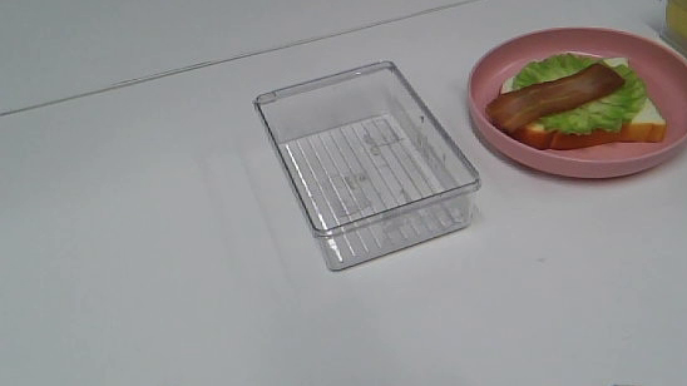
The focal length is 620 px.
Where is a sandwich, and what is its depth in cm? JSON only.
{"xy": [569, 100], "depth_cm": 54.5}
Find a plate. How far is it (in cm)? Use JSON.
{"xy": [675, 88], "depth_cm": 57.5}
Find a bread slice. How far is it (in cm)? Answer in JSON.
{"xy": [647, 125], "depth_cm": 53.5}
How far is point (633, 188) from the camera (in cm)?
51.7
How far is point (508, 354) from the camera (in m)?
0.417
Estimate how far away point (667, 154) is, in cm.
50.9
